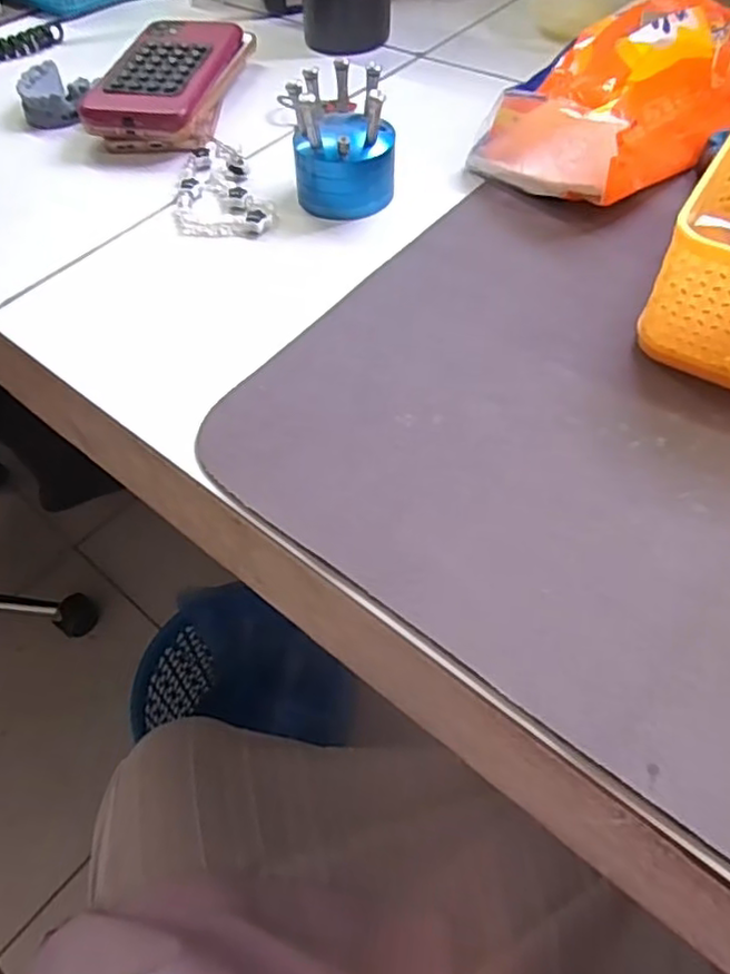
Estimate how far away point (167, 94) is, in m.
0.48
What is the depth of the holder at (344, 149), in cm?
39.8
